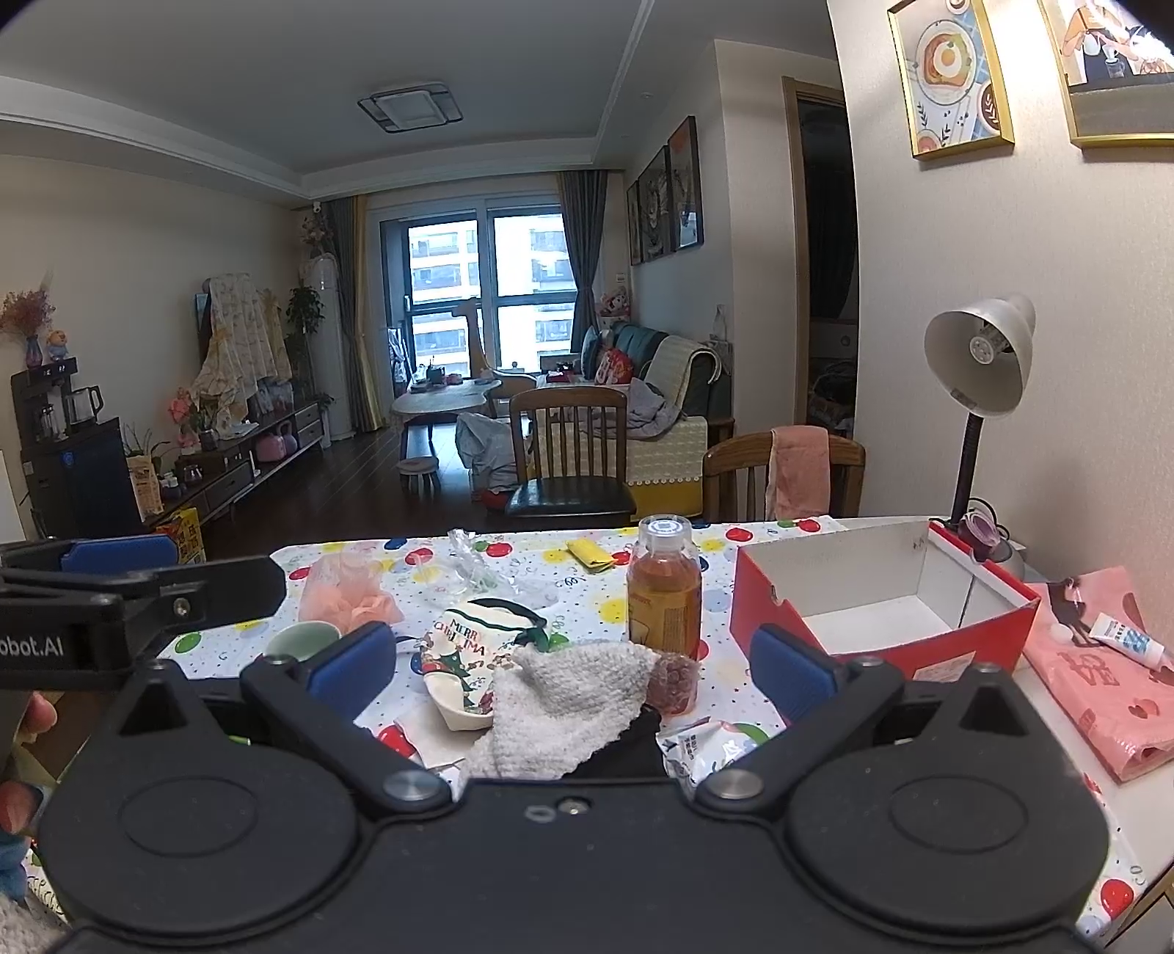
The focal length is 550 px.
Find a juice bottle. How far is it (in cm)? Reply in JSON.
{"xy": [666, 588], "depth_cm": 42.7}
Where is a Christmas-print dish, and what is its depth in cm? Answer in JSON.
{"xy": [478, 661], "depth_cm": 53.4}
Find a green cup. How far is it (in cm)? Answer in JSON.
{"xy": [301, 639], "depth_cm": 50.5}
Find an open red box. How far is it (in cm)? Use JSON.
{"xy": [881, 610], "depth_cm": 58.8}
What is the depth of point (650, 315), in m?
3.764
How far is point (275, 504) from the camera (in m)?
3.178
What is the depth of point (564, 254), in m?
4.591
